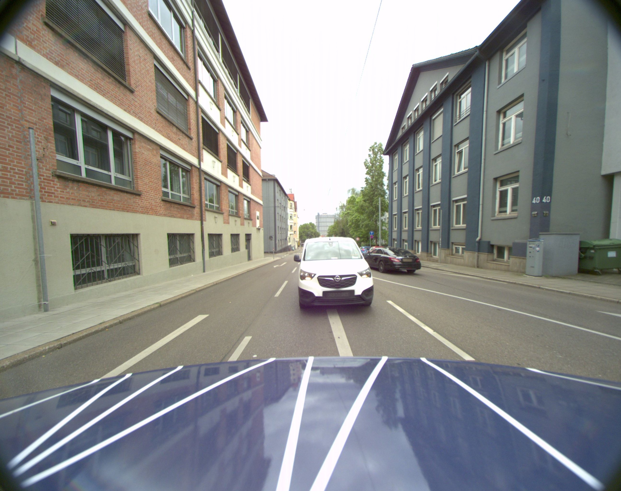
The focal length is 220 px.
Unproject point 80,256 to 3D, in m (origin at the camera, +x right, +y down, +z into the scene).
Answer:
(-6.54, 0.24, 6.18)

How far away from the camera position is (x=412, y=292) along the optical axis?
24.5 feet

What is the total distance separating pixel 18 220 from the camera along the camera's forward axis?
480 centimetres

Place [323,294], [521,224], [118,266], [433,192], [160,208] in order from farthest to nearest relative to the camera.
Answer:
1. [433,192]
2. [521,224]
3. [160,208]
4. [118,266]
5. [323,294]

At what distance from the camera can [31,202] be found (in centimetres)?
490

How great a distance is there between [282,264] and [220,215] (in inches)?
291

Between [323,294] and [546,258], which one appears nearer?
[323,294]

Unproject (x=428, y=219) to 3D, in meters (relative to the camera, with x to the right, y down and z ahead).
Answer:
(10.40, -2.51, 19.50)

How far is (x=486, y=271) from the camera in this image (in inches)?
498

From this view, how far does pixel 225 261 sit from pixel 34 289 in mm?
11051

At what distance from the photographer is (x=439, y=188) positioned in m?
17.8

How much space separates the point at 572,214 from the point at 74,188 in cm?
1879

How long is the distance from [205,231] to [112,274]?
6.33 m

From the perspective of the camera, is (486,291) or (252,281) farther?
(252,281)

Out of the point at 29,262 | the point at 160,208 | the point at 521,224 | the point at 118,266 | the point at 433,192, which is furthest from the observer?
the point at 433,192

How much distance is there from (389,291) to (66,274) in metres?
9.38

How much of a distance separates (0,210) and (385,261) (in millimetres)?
12498

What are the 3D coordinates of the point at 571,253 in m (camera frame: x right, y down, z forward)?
(11.12, 0.22, 9.36)

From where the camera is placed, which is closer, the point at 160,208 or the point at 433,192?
the point at 160,208

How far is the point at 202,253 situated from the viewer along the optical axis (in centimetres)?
1270

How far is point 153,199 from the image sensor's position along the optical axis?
8968 millimetres

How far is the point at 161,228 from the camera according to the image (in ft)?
30.8

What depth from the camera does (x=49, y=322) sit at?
495cm
